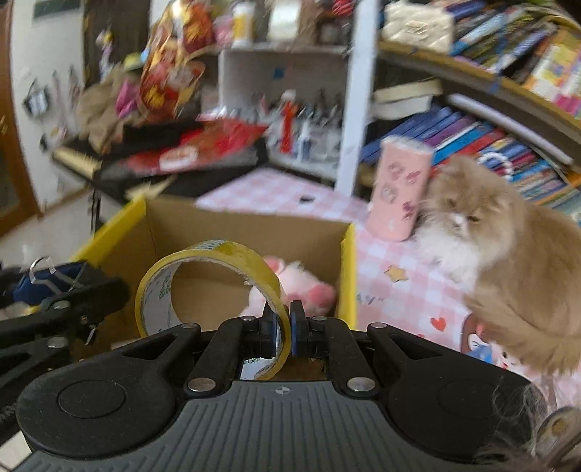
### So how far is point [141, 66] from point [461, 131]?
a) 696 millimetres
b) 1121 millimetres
b

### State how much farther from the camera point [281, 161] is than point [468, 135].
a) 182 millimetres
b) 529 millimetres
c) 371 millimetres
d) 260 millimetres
d

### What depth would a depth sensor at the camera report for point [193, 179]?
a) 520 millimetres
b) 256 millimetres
a

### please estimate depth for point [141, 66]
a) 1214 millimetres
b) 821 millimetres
b

